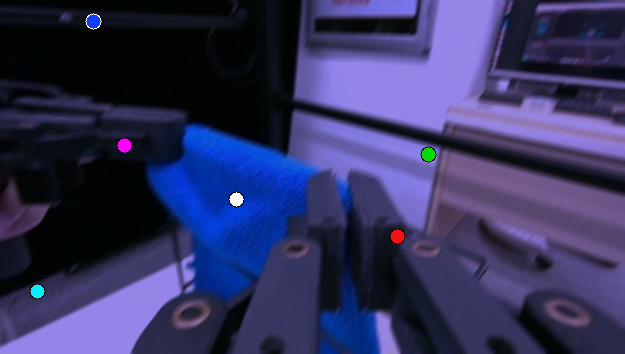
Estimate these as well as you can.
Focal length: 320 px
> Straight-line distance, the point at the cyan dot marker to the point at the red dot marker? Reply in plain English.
That's roughly 1672 mm.
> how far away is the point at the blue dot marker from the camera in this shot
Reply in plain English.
That's 942 mm.
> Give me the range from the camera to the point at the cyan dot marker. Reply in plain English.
The point at the cyan dot marker sits about 1256 mm away.
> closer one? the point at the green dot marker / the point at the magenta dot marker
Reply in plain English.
The point at the magenta dot marker, by the look of it.
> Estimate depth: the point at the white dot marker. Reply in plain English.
Estimated at 161 mm.
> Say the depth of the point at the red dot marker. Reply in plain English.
78 mm or so.
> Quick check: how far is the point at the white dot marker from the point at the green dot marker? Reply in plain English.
approx 1288 mm
